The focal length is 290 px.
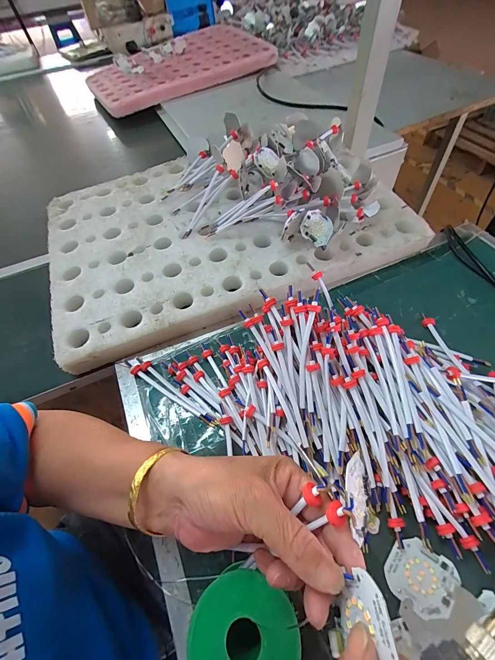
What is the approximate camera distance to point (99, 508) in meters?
0.226

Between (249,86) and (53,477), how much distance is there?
3.509 feet

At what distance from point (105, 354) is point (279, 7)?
1678 millimetres

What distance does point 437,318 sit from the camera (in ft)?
1.280

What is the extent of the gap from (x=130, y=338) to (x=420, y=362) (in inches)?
12.81

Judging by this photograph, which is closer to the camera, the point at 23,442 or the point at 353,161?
the point at 23,442

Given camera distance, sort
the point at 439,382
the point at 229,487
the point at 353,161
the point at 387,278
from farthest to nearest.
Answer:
the point at 353,161 → the point at 387,278 → the point at 439,382 → the point at 229,487

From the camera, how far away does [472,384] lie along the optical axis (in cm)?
30.2

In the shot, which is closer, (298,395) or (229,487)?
(229,487)

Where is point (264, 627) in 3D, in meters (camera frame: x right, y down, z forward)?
(0.011, 0.185, 0.183)

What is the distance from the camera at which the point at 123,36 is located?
1.082 metres

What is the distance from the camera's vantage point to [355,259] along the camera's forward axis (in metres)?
0.415

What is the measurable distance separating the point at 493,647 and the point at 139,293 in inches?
16.36

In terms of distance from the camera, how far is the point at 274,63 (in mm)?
926

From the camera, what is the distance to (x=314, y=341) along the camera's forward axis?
0.294 m

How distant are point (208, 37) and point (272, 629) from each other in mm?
1425

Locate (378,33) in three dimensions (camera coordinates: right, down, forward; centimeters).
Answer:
(18.9, -43.0, 42.7)

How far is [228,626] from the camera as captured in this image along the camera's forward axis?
18.5 cm

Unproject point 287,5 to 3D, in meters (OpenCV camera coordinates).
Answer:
(0.166, -1.355, 1.229)

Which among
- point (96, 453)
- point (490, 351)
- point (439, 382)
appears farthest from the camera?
point (490, 351)

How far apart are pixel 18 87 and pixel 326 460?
1751 mm

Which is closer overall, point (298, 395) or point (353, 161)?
point (298, 395)

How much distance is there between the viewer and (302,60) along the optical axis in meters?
0.975
